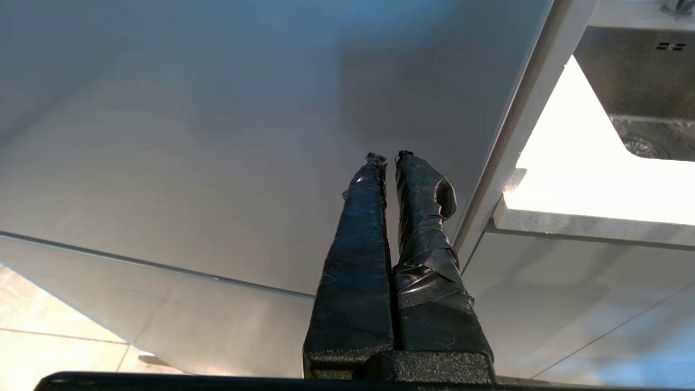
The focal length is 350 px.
Operator: Estimate how far from the lens the surface at x=629, y=163 is. Measure in cm.
Robot: roughly 43.3 centimeters
Operator: How far away from the viewer does the surface at x=481, y=221 sit? Measure in cm.
Robot: roughly 43.8 centimeters
Operator: Which sits further from the lens, the surface at x=516, y=256 or the surface at x=679, y=19?
Robot: the surface at x=679, y=19
Operator: For this image, determine the depth of the surface at x=329, y=64. Measure in cm.
Robot: roughly 16.3 centimeters
Operator: Need the farther of the surface at x=86, y=328 and the surface at x=163, y=150 from the camera.
Robot: the surface at x=86, y=328
Operator: how far is the surface at x=329, y=64 from the surface at x=86, y=328 in real life
Measure in cm.
Robot: roughly 136.0 centimeters
Operator: Length of the straight line joining the surface at x=163, y=150 and the surface at x=481, y=221? Measure in cm.
Robot: roughly 35.5 centimeters
Operator: need distance the surface at x=679, y=19 to the surface at x=516, y=256
Measure in cm.
Robot: roughly 62.9 centimeters
